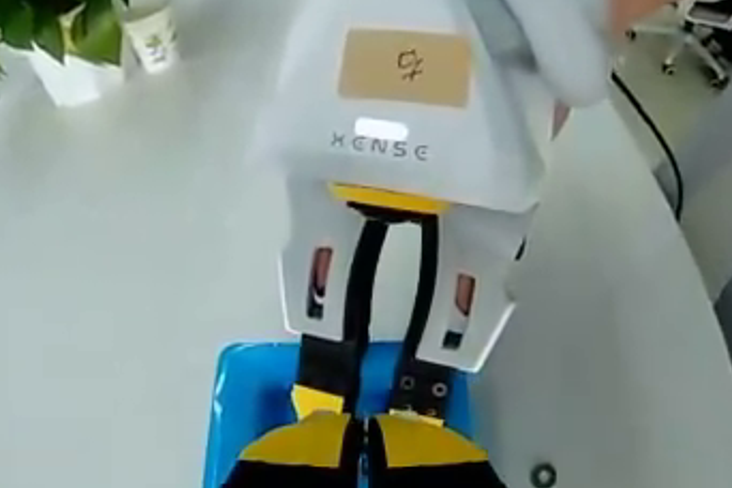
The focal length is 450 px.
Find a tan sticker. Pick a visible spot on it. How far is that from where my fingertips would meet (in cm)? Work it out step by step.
Where the fingertips would meet: pixel (372, 422), depth ~ 11.6 cm
Tan sticker: pixel (386, 65), depth ~ 8.5 cm
Forward = object depth - fingertip depth = 8.5 - 11.6 = -3.1 cm
Right of the fingertips ~ 0.2 cm
Down from the fingertips ~ -8.7 cm
Straight-line distance = sqrt(forward**2 + right**2 + down**2) = sqrt((-3.1)**2 + 0.2**2 + (-8.7)**2) = 9.2 cm
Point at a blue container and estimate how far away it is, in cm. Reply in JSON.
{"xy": [253, 382], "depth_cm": 23.2}
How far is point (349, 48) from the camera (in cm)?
8.8
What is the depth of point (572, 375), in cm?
24.1
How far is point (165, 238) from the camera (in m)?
0.334
